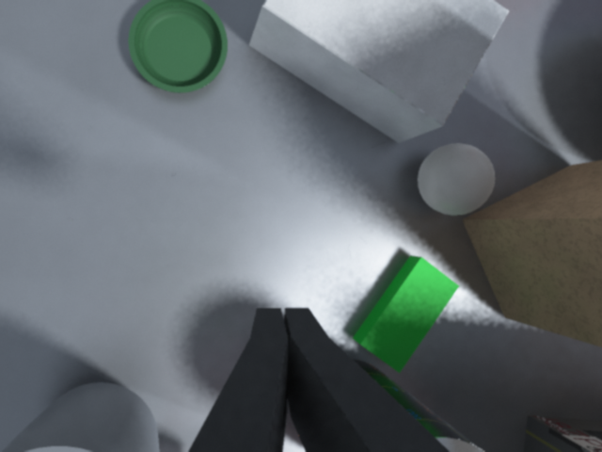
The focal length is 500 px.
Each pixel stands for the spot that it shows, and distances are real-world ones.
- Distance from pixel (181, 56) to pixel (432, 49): 14.1 cm
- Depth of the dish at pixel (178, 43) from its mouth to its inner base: 0.9 cm
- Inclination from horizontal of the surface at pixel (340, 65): 90°
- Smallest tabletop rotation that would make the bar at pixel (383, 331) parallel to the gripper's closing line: 53°
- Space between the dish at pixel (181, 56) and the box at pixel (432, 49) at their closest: 1.4 cm
